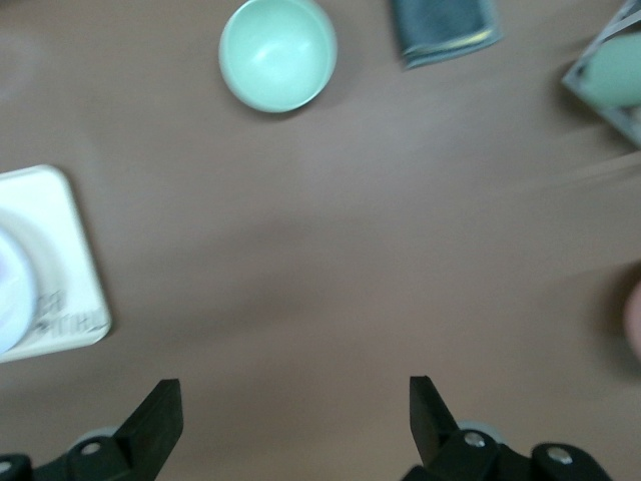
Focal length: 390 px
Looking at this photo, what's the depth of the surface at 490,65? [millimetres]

Approximately 511 mm.

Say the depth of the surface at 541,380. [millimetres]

Approximately 582 mm.

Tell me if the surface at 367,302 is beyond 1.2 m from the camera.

No.

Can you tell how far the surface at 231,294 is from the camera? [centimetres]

Approximately 57.2 cm.

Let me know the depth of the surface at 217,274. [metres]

Approximately 0.567 m.

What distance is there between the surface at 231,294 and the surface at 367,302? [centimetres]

Approximately 19.9 cm.

